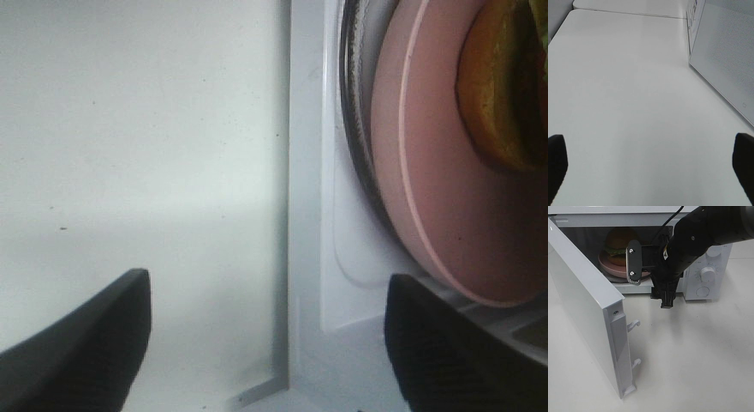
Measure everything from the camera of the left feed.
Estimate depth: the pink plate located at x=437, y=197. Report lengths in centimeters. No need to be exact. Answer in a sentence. The camera sees the pink plate located at x=437, y=197 at a depth of 23 cm.
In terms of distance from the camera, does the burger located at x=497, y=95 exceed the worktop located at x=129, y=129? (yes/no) Yes
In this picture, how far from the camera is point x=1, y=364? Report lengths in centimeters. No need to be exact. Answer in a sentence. Looking through the camera, point x=1, y=364 is about 7 cm away.
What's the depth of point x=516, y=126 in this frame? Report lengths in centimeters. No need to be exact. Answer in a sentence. Point x=516, y=126 sits 22 cm from the camera.
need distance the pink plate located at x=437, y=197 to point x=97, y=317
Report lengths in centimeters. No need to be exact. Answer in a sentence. As the crow flies, the pink plate located at x=437, y=197 to point x=97, y=317 is 19 cm.
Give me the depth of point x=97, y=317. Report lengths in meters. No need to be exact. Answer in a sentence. Seen from the camera, point x=97, y=317 lies at a depth of 0.09 m.
